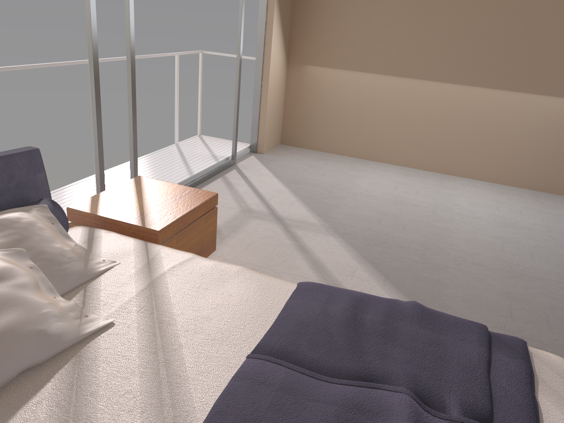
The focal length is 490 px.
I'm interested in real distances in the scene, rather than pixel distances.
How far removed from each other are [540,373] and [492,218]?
10.2ft

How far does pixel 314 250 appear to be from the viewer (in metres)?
3.60

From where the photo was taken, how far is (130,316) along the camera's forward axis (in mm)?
1719

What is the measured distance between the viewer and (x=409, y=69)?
5.49m

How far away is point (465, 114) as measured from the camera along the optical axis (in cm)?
543

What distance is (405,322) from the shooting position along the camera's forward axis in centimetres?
178

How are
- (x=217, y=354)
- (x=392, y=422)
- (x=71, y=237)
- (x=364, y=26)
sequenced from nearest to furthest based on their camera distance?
(x=392, y=422), (x=217, y=354), (x=71, y=237), (x=364, y=26)

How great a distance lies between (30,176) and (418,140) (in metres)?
4.51

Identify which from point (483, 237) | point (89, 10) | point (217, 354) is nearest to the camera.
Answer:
point (217, 354)

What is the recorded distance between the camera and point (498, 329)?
286 cm

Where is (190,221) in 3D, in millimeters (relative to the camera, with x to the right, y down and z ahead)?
(-498, 56, 2670)

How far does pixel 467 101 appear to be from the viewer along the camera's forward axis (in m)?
5.39

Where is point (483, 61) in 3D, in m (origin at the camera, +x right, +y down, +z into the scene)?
(2.15, -1.60, 5.20)

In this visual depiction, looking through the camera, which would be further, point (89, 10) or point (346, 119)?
point (346, 119)

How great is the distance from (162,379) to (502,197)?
459cm

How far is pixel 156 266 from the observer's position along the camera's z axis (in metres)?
2.05

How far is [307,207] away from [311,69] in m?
2.26

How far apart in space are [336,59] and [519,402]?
487cm

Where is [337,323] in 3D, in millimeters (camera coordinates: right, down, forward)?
(198, 398, 1733)

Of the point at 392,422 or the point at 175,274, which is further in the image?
the point at 175,274

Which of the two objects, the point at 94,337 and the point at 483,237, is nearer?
the point at 94,337

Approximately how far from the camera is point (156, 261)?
2096 millimetres

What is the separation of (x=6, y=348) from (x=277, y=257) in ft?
7.20
